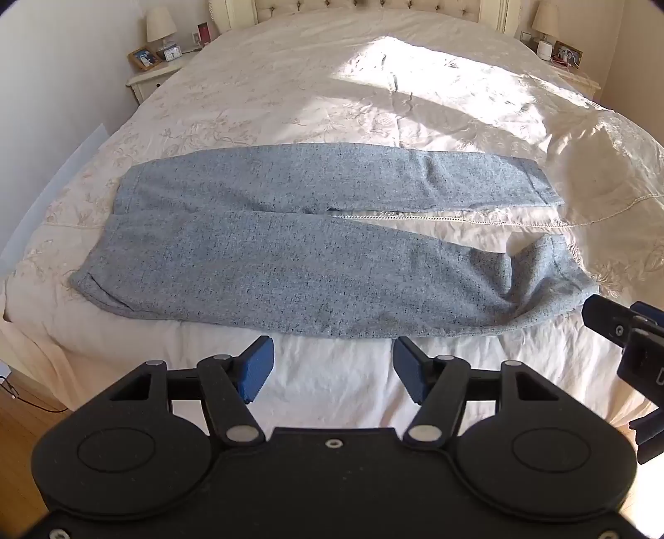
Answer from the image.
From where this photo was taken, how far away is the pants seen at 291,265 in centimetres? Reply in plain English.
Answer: Looks like 40.3 centimeters.
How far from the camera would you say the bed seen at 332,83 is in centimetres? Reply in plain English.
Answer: Looks like 76.3 centimeters.
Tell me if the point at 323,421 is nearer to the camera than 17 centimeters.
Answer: No
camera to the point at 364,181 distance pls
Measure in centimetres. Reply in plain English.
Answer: 51.0 centimeters, roughly.
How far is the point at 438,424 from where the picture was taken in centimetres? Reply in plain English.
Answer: Estimated at 6.2 centimeters.
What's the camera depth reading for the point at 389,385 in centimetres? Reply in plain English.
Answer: 32.6 centimeters from the camera.
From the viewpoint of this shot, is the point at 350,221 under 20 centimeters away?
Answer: No
